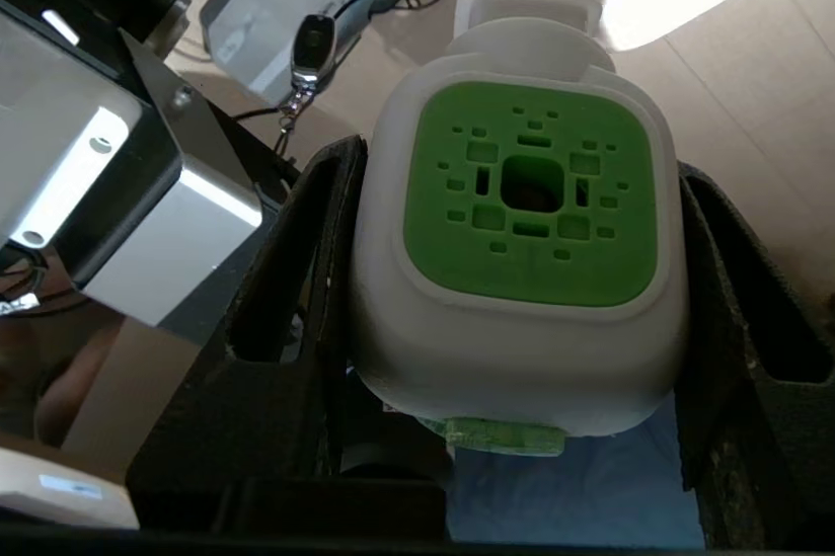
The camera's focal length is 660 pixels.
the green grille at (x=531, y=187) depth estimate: 109 millimeters
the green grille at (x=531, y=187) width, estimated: 38 millimeters
